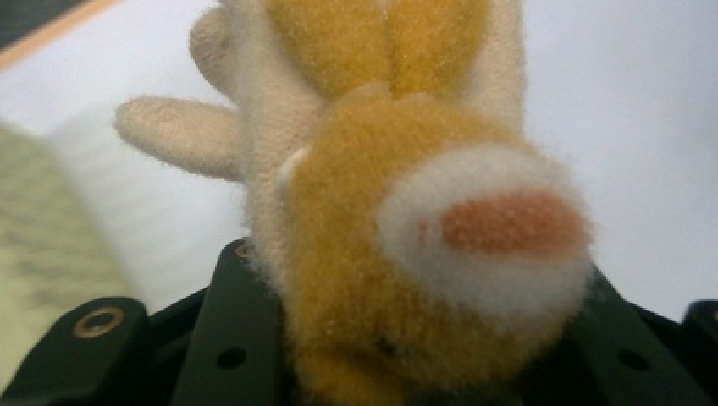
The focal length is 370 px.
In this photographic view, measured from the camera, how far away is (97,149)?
23.3 centimetres

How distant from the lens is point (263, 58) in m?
0.078

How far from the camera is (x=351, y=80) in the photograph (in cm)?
7.1

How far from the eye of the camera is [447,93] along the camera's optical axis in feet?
0.244

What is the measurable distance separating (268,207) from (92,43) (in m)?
0.270

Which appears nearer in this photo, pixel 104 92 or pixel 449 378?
pixel 449 378

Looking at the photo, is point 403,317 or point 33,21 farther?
point 33,21

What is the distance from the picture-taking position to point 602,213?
21.0 cm

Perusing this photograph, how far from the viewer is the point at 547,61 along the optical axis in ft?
0.769

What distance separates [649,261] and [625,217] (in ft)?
0.087

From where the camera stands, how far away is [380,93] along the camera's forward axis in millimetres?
71

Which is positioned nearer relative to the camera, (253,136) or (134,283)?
(253,136)

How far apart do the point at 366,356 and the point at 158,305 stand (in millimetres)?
186

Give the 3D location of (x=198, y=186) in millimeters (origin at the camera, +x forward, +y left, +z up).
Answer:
(224, 97, 9)

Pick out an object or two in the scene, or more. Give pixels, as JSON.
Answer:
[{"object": "plush toy", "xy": [424, 254]}]

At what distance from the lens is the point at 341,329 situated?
0.061 m

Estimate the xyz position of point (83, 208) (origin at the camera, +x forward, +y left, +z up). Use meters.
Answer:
(0.220, 0.166, -0.004)

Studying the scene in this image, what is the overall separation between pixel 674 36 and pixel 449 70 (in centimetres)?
25.7
